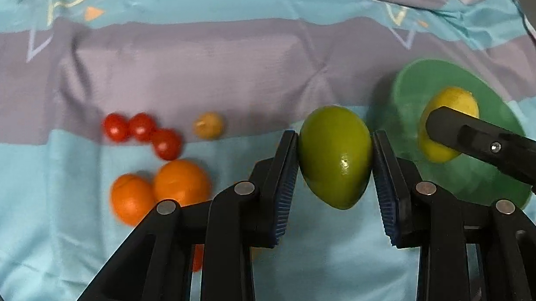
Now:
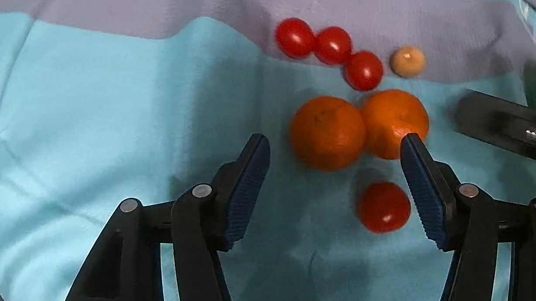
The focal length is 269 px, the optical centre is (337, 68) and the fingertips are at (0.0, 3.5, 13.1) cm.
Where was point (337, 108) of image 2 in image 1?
[126, 183]
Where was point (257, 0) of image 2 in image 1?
[91, 103]
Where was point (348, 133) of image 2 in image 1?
[134, 201]
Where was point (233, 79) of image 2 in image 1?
[77, 170]
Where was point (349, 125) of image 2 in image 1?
[134, 195]
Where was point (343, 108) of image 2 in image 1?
[130, 183]
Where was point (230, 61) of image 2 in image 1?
[73, 157]
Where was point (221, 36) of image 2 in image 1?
[66, 141]
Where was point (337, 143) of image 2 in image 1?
[128, 208]
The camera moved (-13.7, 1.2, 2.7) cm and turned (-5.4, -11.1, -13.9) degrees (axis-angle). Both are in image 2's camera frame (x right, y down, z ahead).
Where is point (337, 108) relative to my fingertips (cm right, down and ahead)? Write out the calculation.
Same point in image 1: (126, 183)
Lens distortion: too large to triangulate
Depth by eye ≈ 14.3 cm
Right of the camera = (x − centre x) × depth ÷ focal length = (337 − 337) × 14.3 ÷ 269 = 0.0 cm
Down from the camera = (y − centre y) × depth ÷ focal length = (108 − 68) × 14.3 ÷ 269 = 2.1 cm
Offset = (right, down, depth) − fingertips = (0.0, 2.1, 14.3) − (0.0, 3.5, 13.1) = (0.0, -1.4, 1.2) cm
If I closed now, would that point be between the fingertips? no
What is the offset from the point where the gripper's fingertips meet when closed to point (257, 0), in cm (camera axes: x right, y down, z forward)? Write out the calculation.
Same point in image 1: (91, 103)
Lens distortion: too large to triangulate
Depth by eye ≈ 19.3 cm
Right of the camera ≈ -6.1 cm
Down from the camera ≈ -5.2 cm
Offset = (right, down, depth) − fingertips = (-6.1, -5.2, 19.3) − (0.0, 3.5, 13.1) = (-6.1, -8.7, 6.2) cm
If I closed now, would that point be between the fingertips? no
